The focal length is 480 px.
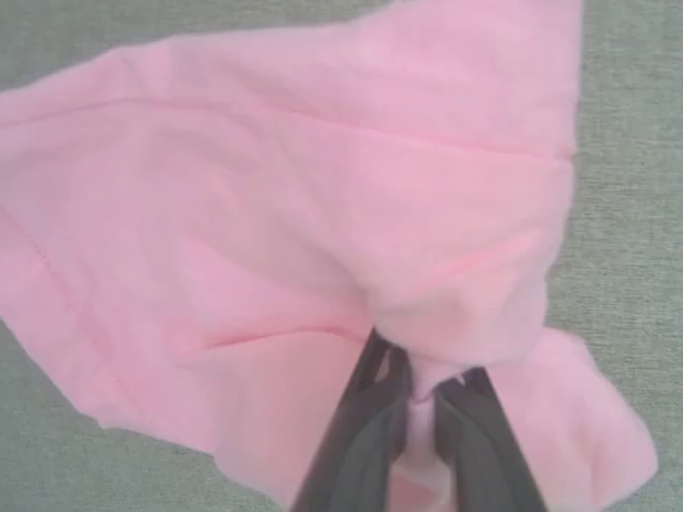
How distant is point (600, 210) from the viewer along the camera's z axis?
0.16m

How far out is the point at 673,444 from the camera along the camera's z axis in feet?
0.54

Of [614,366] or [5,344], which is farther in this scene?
[5,344]

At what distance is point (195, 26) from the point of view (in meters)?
0.19

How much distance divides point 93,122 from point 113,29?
3.7cm

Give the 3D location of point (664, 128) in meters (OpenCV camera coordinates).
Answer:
(0.113, -0.045, 0.159)

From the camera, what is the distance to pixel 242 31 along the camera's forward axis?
0.611 feet

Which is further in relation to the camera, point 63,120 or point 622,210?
point 63,120

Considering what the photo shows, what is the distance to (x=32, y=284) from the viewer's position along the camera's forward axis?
0.20 meters

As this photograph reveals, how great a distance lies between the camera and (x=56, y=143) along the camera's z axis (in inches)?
7.85

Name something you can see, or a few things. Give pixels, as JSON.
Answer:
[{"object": "garment", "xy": [266, 218]}]

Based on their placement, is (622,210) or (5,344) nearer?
(622,210)

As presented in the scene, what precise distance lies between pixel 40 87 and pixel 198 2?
2.79 inches

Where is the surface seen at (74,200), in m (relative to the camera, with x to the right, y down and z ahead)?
(-0.102, -0.021, 0.200)

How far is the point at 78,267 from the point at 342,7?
14.1 centimetres

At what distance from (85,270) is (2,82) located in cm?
8.3

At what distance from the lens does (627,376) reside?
0.540 ft

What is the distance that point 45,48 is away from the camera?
0.20m
